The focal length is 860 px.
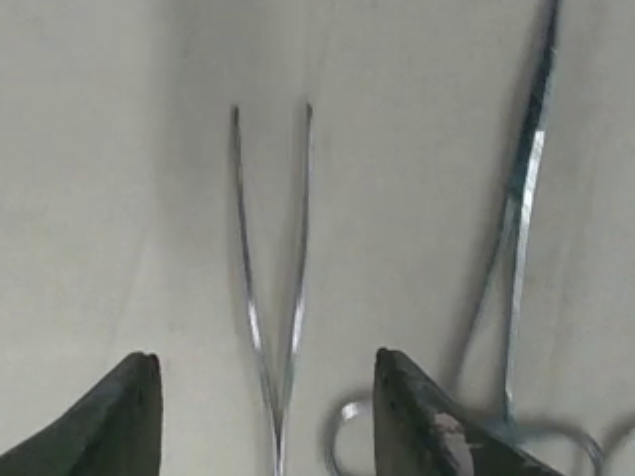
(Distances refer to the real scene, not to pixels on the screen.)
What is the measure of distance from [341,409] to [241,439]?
0.083 feet

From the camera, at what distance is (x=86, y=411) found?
0.362ft

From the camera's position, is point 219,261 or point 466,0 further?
point 219,261

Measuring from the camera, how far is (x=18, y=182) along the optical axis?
7.08 inches

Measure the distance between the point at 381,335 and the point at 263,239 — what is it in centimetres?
3.5

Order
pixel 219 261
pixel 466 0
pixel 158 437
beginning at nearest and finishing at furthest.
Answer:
pixel 158 437 → pixel 466 0 → pixel 219 261

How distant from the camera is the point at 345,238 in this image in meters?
0.185

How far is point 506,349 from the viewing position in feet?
0.641

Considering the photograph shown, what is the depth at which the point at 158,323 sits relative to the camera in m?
0.193

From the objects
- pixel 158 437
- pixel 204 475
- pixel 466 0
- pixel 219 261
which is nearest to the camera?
pixel 158 437

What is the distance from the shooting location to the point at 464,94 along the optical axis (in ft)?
0.570

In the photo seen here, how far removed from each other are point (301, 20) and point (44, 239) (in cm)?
7.2

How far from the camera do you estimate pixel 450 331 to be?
0.194 metres

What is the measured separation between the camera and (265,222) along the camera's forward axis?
18.4cm

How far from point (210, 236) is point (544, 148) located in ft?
0.236

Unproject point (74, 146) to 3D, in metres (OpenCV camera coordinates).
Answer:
(-0.051, -0.019, 0.177)

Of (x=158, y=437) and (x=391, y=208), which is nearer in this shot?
(x=158, y=437)

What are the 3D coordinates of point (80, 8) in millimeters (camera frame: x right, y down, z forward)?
(-46, -45, 167)

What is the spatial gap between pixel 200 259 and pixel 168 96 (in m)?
0.036

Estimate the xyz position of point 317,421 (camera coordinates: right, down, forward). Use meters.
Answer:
(0.000, 0.043, 0.203)

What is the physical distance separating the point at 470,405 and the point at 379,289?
1.45 inches

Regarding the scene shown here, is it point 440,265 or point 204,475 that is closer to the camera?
point 440,265

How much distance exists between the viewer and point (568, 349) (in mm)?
196
